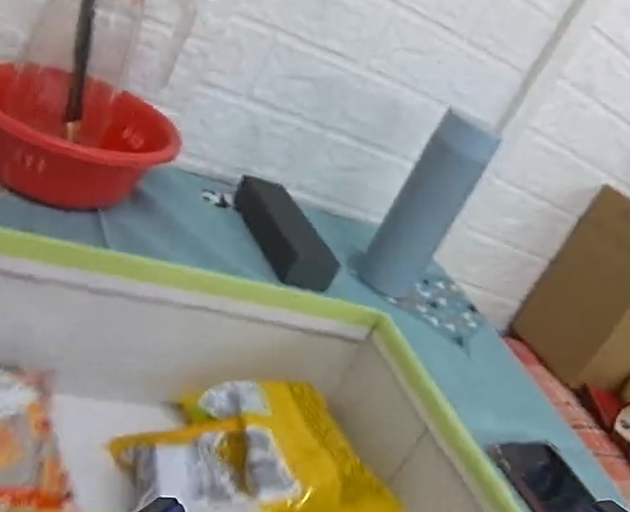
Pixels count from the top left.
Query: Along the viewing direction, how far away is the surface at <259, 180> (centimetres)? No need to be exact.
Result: 69 cm
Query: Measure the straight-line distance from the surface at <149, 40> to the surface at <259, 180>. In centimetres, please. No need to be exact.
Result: 19 cm
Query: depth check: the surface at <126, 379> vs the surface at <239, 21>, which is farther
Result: the surface at <239, 21>
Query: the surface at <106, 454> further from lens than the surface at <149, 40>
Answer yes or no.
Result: no
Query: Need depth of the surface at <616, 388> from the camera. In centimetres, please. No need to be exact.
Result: 91 cm
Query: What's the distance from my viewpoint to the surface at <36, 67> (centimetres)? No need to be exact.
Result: 53 cm
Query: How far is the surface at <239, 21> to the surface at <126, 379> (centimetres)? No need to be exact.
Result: 41 cm
